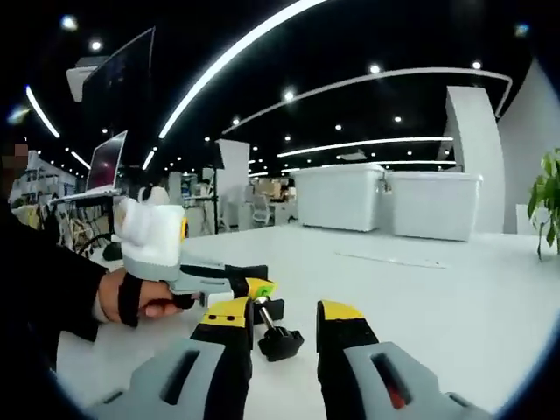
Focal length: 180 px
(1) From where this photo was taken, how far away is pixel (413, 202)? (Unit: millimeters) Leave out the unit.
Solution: 557
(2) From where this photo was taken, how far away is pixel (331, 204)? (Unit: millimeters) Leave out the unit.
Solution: 791
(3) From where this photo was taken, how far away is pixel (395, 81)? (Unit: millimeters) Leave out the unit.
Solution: 2242
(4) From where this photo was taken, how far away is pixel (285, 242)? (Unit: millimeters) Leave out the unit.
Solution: 576
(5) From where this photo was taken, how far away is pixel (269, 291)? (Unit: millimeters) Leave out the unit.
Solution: 216
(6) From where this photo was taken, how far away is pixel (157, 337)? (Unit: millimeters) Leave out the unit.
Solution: 122
